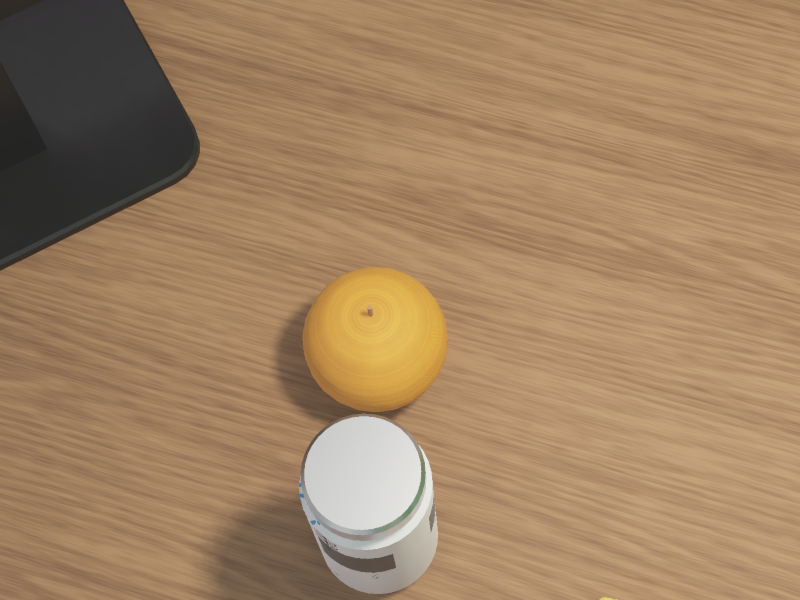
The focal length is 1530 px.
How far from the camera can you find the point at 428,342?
31.27 inches

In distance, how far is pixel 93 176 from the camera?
0.896m

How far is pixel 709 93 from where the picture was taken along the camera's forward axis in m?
0.908

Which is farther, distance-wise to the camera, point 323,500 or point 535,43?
point 535,43

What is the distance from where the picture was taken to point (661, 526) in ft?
2.660

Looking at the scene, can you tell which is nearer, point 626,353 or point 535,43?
point 626,353

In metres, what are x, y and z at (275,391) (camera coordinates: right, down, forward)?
(-0.069, 0.051, 0.850)

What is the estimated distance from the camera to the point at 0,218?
88.8 centimetres

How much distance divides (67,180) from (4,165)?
1.50 inches

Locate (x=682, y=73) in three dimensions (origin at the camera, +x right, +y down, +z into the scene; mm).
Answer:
(168, -135, 914)

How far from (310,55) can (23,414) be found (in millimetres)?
274

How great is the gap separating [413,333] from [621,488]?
14.3cm

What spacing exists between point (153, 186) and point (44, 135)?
76mm

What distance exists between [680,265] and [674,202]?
0.130ft

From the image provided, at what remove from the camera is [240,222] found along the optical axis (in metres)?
0.891

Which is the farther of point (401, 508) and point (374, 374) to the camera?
point (374, 374)

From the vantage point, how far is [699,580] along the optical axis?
799 millimetres

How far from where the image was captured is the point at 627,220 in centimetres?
87.9

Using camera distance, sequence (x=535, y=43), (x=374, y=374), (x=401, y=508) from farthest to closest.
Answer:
1. (x=535, y=43)
2. (x=374, y=374)
3. (x=401, y=508)

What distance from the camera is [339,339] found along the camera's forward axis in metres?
0.788

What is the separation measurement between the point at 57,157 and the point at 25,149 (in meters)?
0.019

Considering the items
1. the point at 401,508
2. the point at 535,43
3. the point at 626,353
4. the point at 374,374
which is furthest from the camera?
the point at 535,43

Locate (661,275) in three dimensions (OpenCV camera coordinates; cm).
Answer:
(14.7, -1.4, 86.5)
